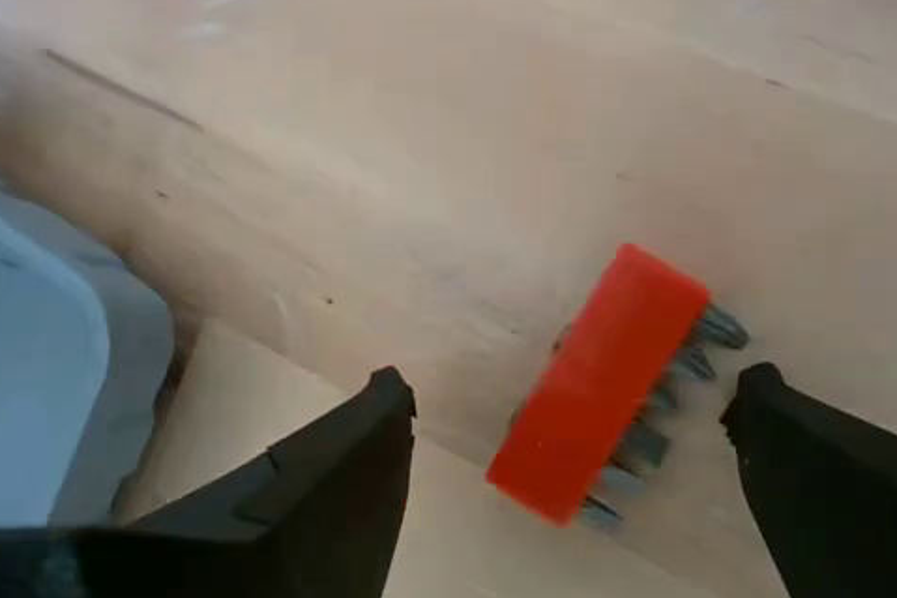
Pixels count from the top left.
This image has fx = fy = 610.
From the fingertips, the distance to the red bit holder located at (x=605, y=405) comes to 0.01 m.
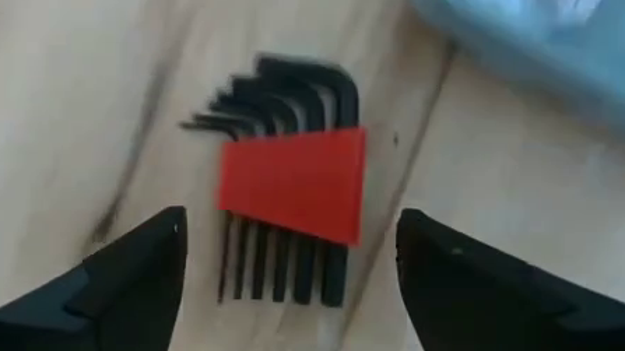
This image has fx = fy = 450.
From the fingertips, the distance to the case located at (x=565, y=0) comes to 0.09 m.
